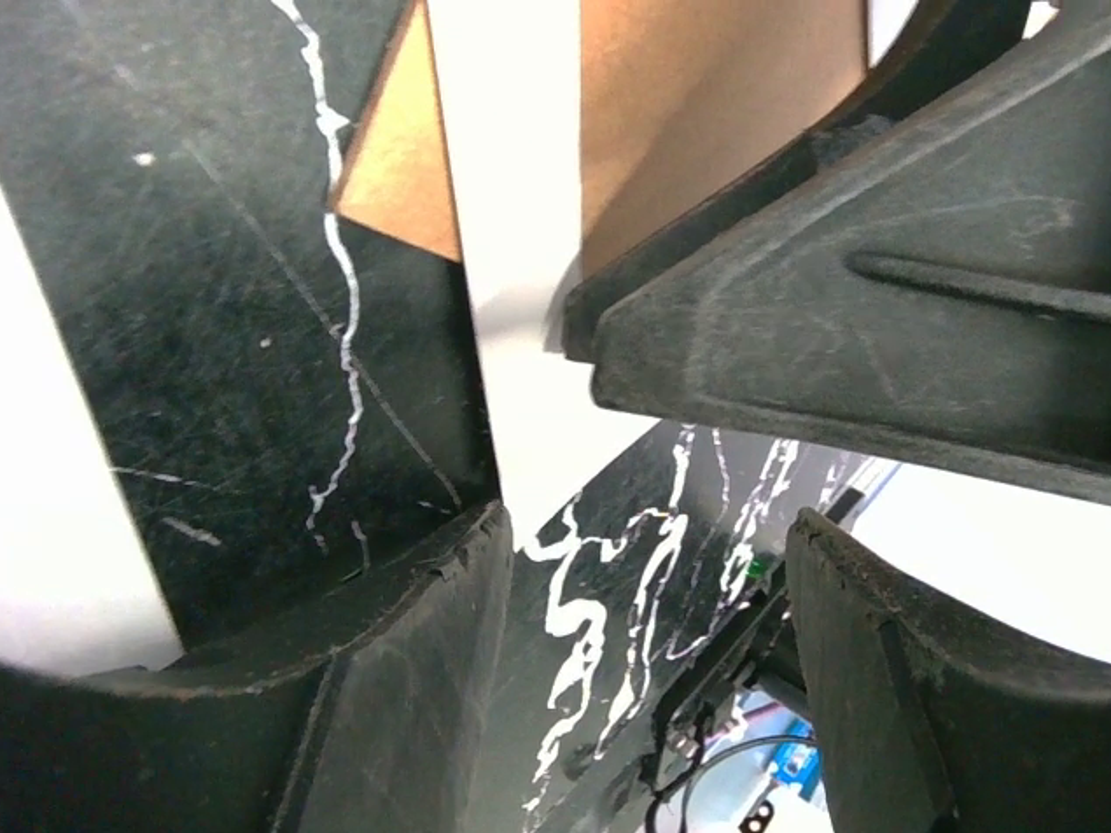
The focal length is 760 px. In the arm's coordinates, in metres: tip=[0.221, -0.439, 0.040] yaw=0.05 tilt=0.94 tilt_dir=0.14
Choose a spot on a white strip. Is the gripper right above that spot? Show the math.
White strip: at (46, 594)
Going straight down, the gripper lands at: (553, 461)
Error right in the picture ≈ -0.077 m
Error up in the picture ≈ 0.047 m, after correcting for the viewing angle (in raw pixels, the point is below the landing spot)
Picture right, in the arm's axes = (cos(yaw), sin(yaw)) = (cos(0.05), sin(0.05)) = (0.999, 0.050)
Picture up, in the arm's axes = (-sin(yaw), cos(yaw)) = (-0.050, 0.999)
Move = error right * picture right + error up * picture up = -0.077 * (0.999, 0.050) + 0.047 * (-0.050, 0.999) = (-0.079, 0.043) m
Target = tip + move = (0.221, -0.439) + (-0.079, 0.043) = (0.142, -0.396) m
Length of the move = sqrt((-0.079)^2 + 0.043^2) = 0.090 m
Lined up (within 0.02 m)? 0.090 >= 0.02, so no
